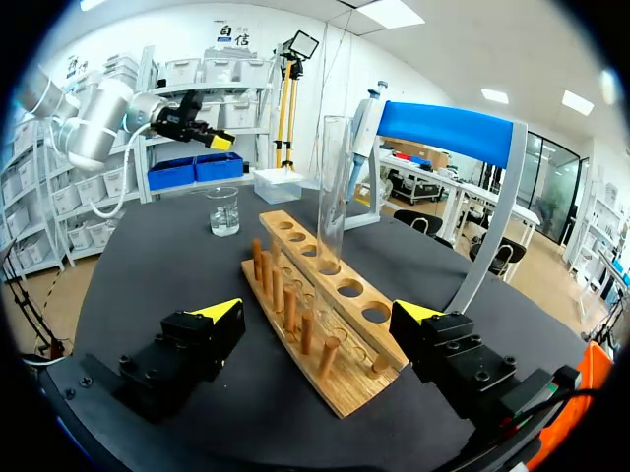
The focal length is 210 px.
[request] the surface at (154, 331) or the surface at (436, 142) nearer to camera
[reply] It's the surface at (154, 331).
[request] What is the depth value of the surface at (307, 267), in inches?
[reply] Approximately 7.1 inches.
[request] How far away does the surface at (179, 205) sit from the point where this was shot, in inches?
[reply] Around 19.5 inches.
[request] Please report the distance between the lens and the surface at (298, 148). Use inches.
[reply] 97.1 inches from the camera.
[request] Now find how far the surface at (154, 331) is from the surface at (390, 210). Use inches.
[reply] Around 112.2 inches, point to point.
[request] In this picture, how far from the camera is the surface at (390, 210), in inches?
[reply] About 107.7 inches.
[request] how far is the surface at (179, 205) from the surface at (298, 148) in real life
Use inches.
[reply] My estimate is 86.2 inches.
[request] What's the range from the camera to the surface at (260, 185), in inches?
[reply] Estimated at 22.0 inches.
